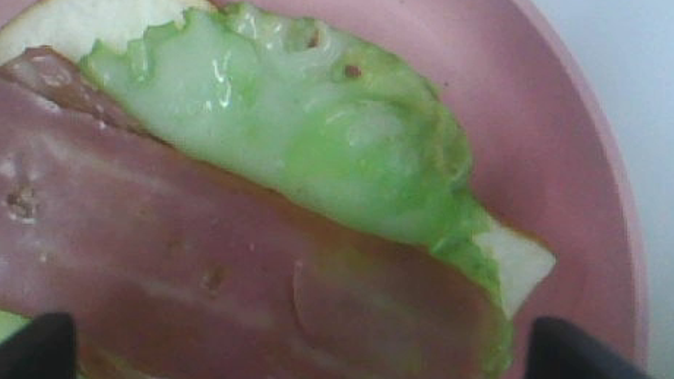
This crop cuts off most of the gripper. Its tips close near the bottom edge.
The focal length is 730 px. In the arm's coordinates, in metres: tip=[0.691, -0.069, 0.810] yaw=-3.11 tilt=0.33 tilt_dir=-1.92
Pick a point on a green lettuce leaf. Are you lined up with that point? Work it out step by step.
Green lettuce leaf: at (303, 119)
Spot straight below the gripper: (279, 319)
Gap right in the picture ≈ 0.006 m
Gap up in the picture ≈ 0.043 m
Picture right, in the arm's axes = (cos(yaw), sin(yaw)) = (cos(-3.11), sin(-3.11)) = (-1.000, -0.032)
Picture up, in the arm's axes = (-sin(yaw), cos(yaw)) = (0.032, -1.000)
Move = gap right · picture right + gap up · picture up = 0.006 · (-1.000, -0.032) + 0.043 · (0.032, -1.000) = (-0.005, -0.043) m
Target = tip + move = (0.691, -0.069) + (-0.005, -0.043) = (0.686, -0.112) m
Length of the move = √((-0.005)² + (-0.043)²) = 0.043 m
Lined up (within 0.02 m)? 0.043 ≥ 0.02, so no
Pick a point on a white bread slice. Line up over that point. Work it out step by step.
White bread slice: at (85, 9)
Spot straight below the gripper: (279, 319)
Gap right in the picture ≈ -0.041 m
Gap up in the picture ≈ 0.065 m
Picture right, in the arm's axes = (cos(yaw), sin(yaw)) = (cos(-3.11), sin(-3.11)) = (-1.000, -0.032)
Picture up, in the arm's axes = (-sin(yaw), cos(yaw)) = (0.032, -1.000)
Move = gap right · picture right + gap up · picture up = -0.041 · (-1.000, -0.032) + 0.065 · (0.032, -1.000) = (0.043, -0.064) m
Target = tip + move = (0.691, -0.069) + (0.043, -0.064) = (0.734, -0.133) m
Length of the move = √(0.043² + (-0.064)²) = 0.077 m
Already lined up (within 0.02 m)? 0.077 ≥ 0.02, so no
